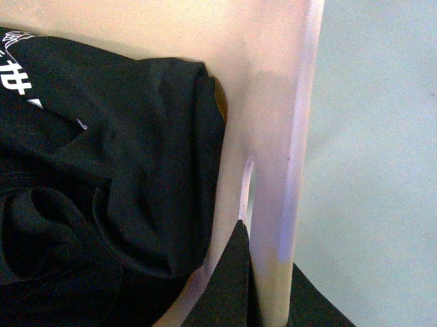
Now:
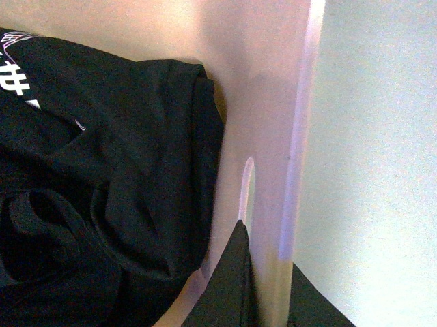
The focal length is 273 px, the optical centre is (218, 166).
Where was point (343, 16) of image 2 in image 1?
[344, 17]
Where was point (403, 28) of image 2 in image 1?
[404, 28]
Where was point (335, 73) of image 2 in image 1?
[336, 73]
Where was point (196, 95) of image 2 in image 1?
[198, 96]
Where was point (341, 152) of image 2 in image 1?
[341, 152]
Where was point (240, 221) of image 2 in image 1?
on the gripper
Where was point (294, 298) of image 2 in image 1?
on the gripper
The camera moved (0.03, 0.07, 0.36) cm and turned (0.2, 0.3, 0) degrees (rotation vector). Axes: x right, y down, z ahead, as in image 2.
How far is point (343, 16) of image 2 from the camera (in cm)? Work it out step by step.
In image 1: (344, 17)
Lens distortion: small
With the camera's turn undone = (344, 17) rotated by (-0.2, -0.3, 0) degrees = (342, 19)
Shift in y = 19 - 16 = 3 px, too small to triangulate
Estimated depth ≈ 32.1 cm
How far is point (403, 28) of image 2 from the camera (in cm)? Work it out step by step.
In image 1: (404, 28)
Lens distortion: small
With the camera's turn undone = (404, 28) rotated by (-0.2, -0.3, 0) degrees = (402, 30)
Shift in y = 30 - 28 = 2 px, too small to triangulate
Estimated depth ≈ 32.6 cm
